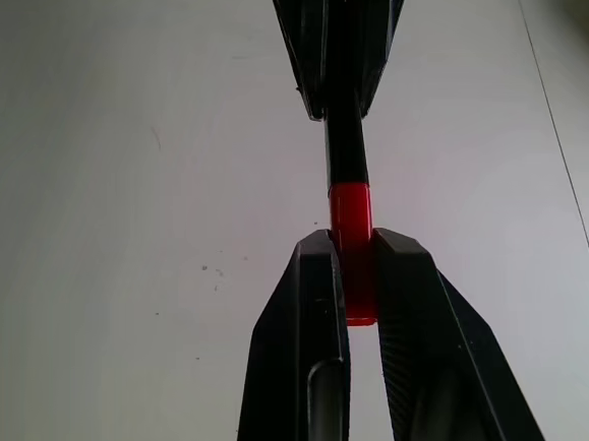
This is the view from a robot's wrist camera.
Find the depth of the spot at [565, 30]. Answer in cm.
Roughly 32.5 cm.
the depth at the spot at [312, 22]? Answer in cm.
It's roughly 9.1 cm from the lens.
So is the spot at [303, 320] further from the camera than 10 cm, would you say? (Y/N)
N.
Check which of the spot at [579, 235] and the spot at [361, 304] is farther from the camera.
Looks like the spot at [579, 235].
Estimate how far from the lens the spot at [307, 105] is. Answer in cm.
Somewhere near 10.4 cm.
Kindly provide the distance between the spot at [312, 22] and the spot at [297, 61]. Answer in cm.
That's roughly 0.9 cm.
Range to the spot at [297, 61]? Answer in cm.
About 9.5 cm from the camera.
